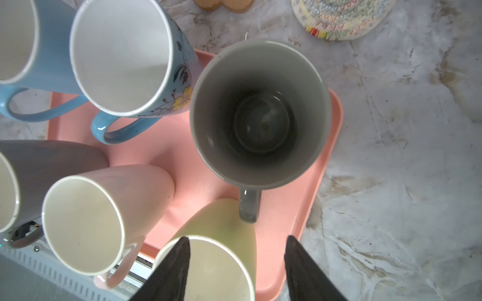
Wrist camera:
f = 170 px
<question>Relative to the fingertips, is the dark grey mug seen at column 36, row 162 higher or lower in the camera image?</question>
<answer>In the camera image, the dark grey mug seen at column 36, row 162 appears higher than the fingertips.</answer>
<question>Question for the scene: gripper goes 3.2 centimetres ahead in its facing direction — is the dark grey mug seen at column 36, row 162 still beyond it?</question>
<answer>Yes.</answer>
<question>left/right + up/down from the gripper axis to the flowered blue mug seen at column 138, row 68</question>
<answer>The gripper should go 9.3 centimetres to the left and 8.0 centimetres up.</answer>
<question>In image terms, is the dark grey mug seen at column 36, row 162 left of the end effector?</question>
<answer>Yes.</answer>
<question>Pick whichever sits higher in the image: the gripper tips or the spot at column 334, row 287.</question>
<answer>In the image, the gripper tips appear higher than the spot at column 334, row 287.</answer>
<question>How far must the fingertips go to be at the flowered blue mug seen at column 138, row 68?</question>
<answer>It's 16.3 centimetres.</answer>
